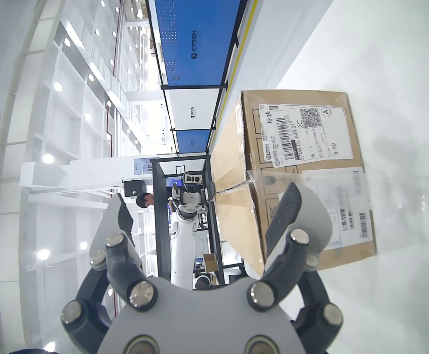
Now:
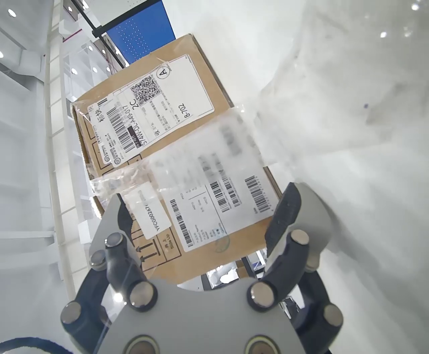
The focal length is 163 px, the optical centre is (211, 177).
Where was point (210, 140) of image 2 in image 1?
[349, 179]
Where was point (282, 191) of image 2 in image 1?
[373, 226]
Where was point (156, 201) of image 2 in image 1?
hidden
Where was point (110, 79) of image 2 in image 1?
[282, 91]
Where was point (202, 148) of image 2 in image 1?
[343, 182]
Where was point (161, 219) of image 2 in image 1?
hidden
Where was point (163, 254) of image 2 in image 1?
hidden
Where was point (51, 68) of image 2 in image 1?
out of view
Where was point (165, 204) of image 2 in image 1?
hidden
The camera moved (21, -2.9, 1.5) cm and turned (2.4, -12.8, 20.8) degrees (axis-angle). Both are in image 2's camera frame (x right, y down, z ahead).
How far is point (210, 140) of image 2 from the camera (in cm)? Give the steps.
In image 1: (349, 179)
Lens distortion: too large to triangulate
Depth ≈ 14.5 cm
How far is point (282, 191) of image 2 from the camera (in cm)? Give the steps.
In image 1: (373, 226)
Lens distortion: too large to triangulate
Depth ≈ 13.5 cm
